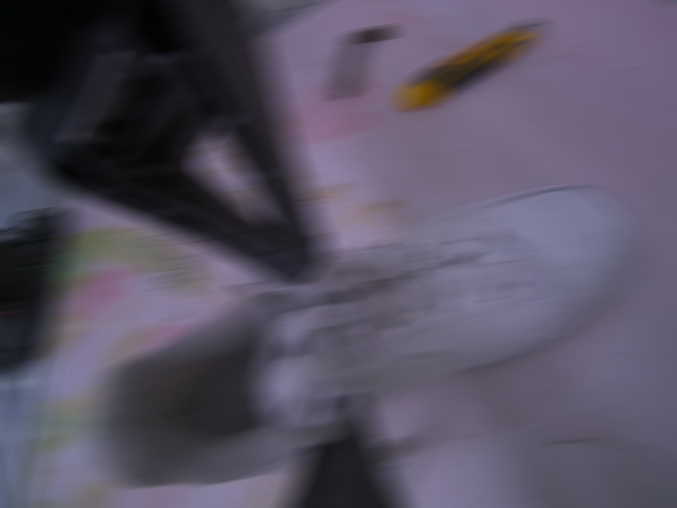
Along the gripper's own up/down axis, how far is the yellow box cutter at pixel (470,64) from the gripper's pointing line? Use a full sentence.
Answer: In end-effector coordinates, the vertical delta from the gripper's pointing axis to the yellow box cutter at pixel (470,64) is 0.115 m up.
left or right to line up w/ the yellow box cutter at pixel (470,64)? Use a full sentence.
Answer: To grasp the yellow box cutter at pixel (470,64), the jaws have to slide right.
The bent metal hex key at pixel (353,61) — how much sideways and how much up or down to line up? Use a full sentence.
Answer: Depth aside, aligning with the bent metal hex key at pixel (353,61) needs a move of 0.016 m to the right and 0.124 m up.
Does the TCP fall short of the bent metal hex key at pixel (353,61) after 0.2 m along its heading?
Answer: yes
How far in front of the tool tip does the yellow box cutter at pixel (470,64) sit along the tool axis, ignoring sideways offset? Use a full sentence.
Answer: The remaining forward travel before the fingers are even with the yellow box cutter at pixel (470,64) is 0.279 m.
